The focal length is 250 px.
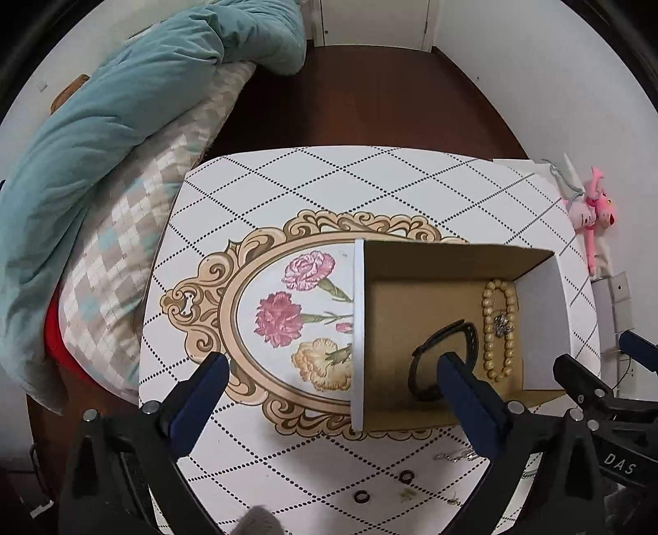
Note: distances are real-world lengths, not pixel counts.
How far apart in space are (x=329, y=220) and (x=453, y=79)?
1.740 metres

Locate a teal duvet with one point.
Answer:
(123, 103)

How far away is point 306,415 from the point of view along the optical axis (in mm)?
191

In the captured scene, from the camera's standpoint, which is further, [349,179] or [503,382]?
[349,179]

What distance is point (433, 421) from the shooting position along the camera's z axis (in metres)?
0.140

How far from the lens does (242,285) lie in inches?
9.14

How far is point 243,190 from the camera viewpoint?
0.890 ft

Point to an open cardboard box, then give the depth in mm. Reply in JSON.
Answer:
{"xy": [411, 264], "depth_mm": 192}

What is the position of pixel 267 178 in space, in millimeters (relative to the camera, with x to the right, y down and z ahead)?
(-76, -120, 275)

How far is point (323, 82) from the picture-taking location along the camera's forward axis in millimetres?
1082

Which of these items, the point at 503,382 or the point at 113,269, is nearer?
the point at 503,382

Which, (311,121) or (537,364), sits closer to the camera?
(537,364)

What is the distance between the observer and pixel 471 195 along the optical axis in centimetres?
25.8

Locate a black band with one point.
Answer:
(472, 338)

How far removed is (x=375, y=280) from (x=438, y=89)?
4.917 feet

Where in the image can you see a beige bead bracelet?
(500, 329)

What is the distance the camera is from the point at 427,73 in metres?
1.139

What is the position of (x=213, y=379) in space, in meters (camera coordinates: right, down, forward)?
(-0.049, 0.042, 0.092)

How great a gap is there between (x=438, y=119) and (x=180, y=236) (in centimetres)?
121.5

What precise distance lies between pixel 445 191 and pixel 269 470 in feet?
1.119

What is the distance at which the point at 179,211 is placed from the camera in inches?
10.53

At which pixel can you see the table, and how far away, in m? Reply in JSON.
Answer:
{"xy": [329, 185], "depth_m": 0.267}
